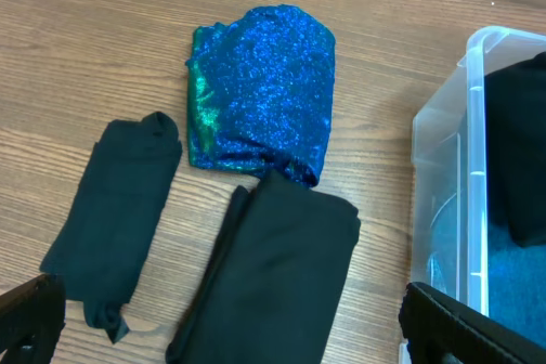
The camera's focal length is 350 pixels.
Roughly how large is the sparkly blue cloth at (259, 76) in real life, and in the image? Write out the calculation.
Physical size ≈ 19.8 cm
Endpoints: (252, 173), (265, 7)
Apparent size = √((265 - 252)² + (173 - 7)²) = 167 px
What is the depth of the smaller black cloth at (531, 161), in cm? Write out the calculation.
Physical size ≈ 17.2 cm
Endpoints: (531, 60), (531, 245)
Apparent size = 245 - 60 = 185 px
Distance from the camera = focal length × physical size / apparent size = 350 × 17.2 / 185 = 32.5 cm
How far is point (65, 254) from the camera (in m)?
0.350
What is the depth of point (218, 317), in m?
0.318
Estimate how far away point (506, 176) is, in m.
0.329
